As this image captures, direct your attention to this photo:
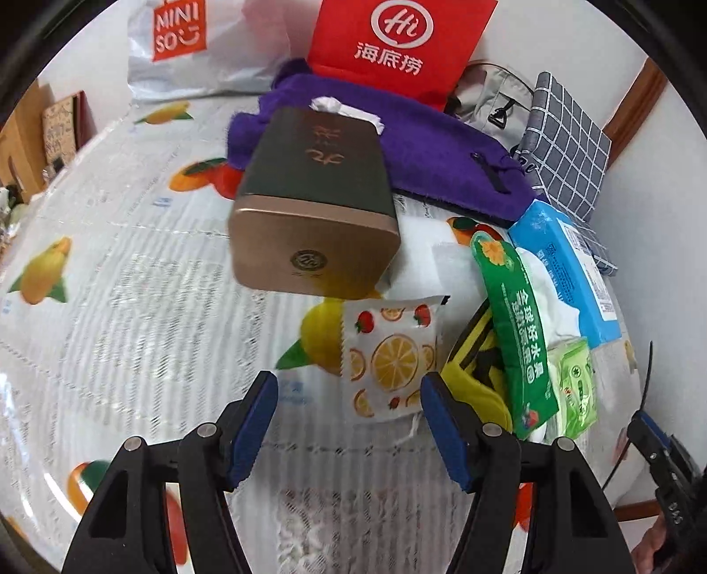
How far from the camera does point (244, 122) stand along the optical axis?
0.167 meters

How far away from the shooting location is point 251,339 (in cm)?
13.8

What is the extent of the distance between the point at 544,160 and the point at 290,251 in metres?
0.443

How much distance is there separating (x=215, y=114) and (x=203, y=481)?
1.147 feet

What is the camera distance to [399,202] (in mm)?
225

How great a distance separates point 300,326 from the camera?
150 mm

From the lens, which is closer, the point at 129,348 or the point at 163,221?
the point at 129,348

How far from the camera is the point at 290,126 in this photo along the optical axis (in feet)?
0.456

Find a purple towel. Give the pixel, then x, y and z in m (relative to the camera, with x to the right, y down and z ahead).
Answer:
(437,145), at (0.121, -0.221, 0.311)

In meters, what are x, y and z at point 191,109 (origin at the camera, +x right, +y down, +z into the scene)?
(-0.196, -0.246, 0.229)

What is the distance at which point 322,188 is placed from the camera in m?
0.116

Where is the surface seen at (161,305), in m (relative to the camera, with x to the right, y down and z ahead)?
(-0.109, -0.001, 0.130)

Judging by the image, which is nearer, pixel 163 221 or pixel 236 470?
pixel 236 470

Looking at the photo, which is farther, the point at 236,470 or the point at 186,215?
the point at 186,215

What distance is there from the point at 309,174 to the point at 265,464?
0.142 m

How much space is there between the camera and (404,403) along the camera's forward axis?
0.133 meters

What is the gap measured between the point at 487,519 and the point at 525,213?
283mm

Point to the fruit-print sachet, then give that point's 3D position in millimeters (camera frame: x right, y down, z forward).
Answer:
[391, 353], at (20, 22, 127)

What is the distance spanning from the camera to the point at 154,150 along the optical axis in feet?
0.608
